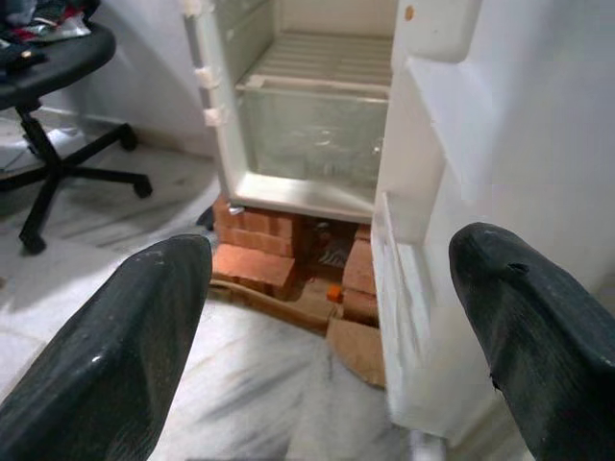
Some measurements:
From the camera, how far is pixel x=232, y=55, in inches? 29
What depth would a depth sensor at the camera report for pixel x=511, y=355, in inches? 3
camera to pixel x=236, y=312 distance pls
Report lengths in inches. 37
Between pixel x=342, y=387 and pixel x=37, y=303, which is at greater depth? pixel x=37, y=303
If you stretched a string from pixel x=232, y=55 straight to pixel x=236, y=312, how long would it be, in inches? 22
What is the direct line distance between pixel x=342, y=387 and pixel x=511, y=355, in inches? 32
